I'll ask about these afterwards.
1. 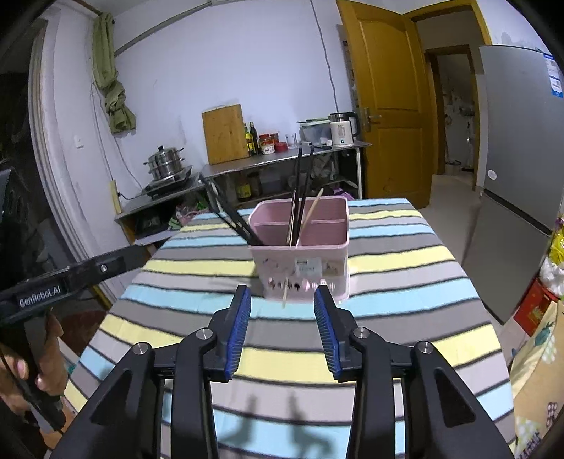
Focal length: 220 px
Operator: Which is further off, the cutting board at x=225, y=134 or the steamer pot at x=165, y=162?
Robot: The cutting board.
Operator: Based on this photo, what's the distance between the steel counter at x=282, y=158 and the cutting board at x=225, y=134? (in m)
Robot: 0.56 m.
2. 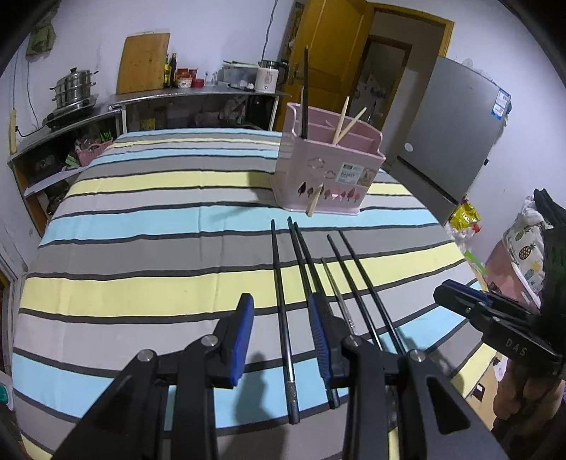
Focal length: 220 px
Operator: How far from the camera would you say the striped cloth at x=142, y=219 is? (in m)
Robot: 0.24 m.
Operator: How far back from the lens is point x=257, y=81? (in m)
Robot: 1.14 m.
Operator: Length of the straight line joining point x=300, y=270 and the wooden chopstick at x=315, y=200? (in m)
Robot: 0.12 m.
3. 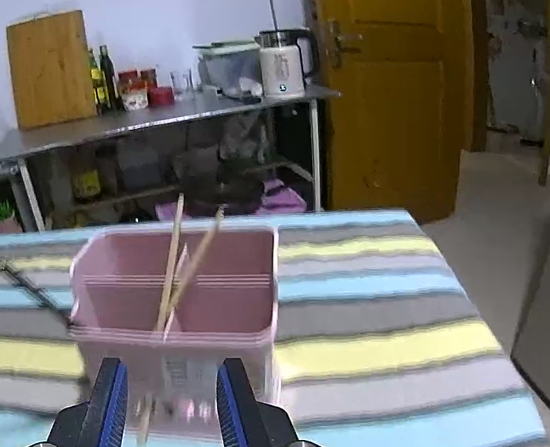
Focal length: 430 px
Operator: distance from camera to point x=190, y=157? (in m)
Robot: 1.68 m.
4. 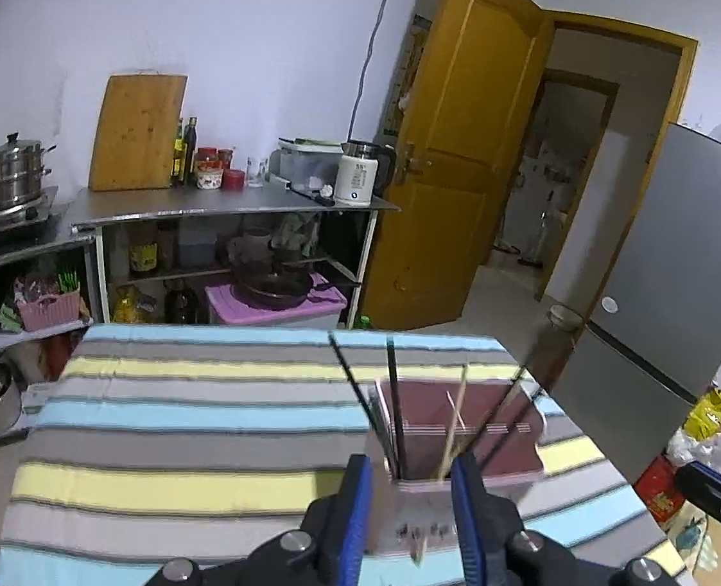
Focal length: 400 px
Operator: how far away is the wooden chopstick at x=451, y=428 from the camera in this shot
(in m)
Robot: 0.30 m.
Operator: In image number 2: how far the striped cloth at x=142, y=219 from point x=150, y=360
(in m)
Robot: 0.23 m.
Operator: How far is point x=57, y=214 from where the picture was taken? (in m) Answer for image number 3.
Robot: 1.51 m.
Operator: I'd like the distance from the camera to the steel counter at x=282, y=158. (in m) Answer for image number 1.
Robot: 1.33 m.
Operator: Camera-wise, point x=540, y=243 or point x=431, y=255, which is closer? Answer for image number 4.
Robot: Point x=431, y=255.
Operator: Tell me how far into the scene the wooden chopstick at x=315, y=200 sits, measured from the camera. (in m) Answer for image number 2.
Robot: 0.31 m.
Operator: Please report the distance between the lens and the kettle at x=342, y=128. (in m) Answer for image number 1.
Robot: 1.30 m.
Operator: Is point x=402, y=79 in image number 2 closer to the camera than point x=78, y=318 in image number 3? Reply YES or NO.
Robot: NO.
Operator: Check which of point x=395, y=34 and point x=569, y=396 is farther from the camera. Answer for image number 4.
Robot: Point x=395, y=34.
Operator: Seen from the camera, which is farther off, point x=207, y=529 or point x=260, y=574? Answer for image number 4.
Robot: Point x=207, y=529.
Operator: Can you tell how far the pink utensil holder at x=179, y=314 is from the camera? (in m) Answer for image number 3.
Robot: 0.30 m.
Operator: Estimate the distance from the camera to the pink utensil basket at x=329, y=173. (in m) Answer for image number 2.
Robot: 0.29 m.
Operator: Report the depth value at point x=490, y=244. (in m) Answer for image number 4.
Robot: 3.61 m.
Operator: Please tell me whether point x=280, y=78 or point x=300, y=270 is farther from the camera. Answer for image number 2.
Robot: Point x=280, y=78.
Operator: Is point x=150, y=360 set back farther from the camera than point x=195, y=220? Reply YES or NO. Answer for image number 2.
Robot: NO.
